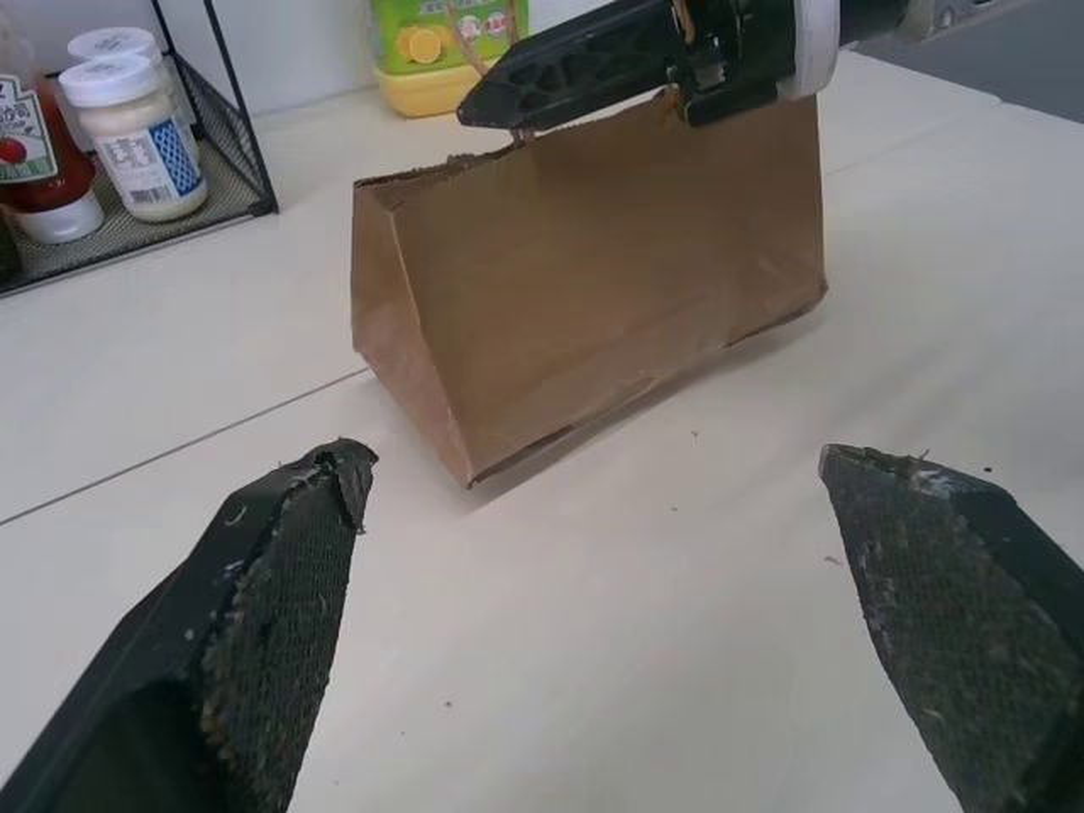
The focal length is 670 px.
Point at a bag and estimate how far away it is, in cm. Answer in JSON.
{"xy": [536, 283], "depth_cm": 25.4}
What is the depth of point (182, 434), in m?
0.331
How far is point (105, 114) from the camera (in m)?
0.424
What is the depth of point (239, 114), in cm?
46.4
